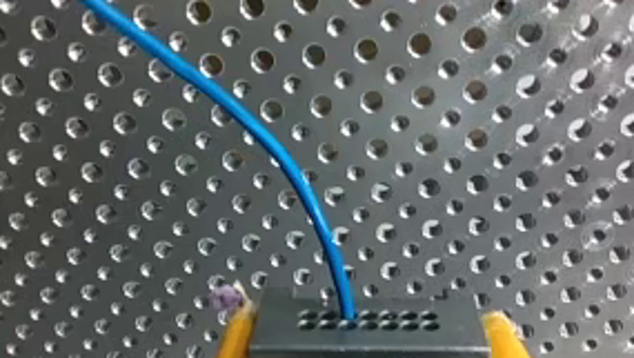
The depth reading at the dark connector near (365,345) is 0.124 m.
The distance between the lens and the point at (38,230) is 0.304 m.
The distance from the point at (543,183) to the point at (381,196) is 0.067 m.
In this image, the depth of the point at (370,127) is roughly 0.269 m.
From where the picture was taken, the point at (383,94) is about 0.262 m away.
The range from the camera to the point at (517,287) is 0.295 m.
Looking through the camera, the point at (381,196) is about 0.284 m away.
